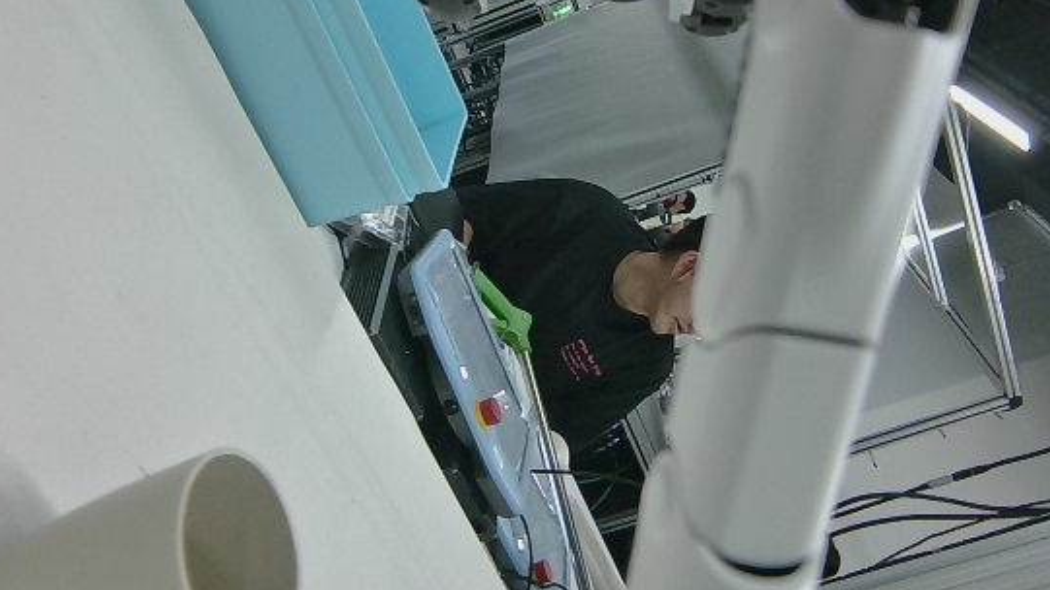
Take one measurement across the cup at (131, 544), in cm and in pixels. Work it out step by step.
Real span ~ 10.4 cm
Endpoints: (14, 544), (295, 544)
Span in the image = 295 - 14 = 281 px
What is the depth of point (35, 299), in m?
0.42
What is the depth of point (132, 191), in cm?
52.9
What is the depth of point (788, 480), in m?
0.09
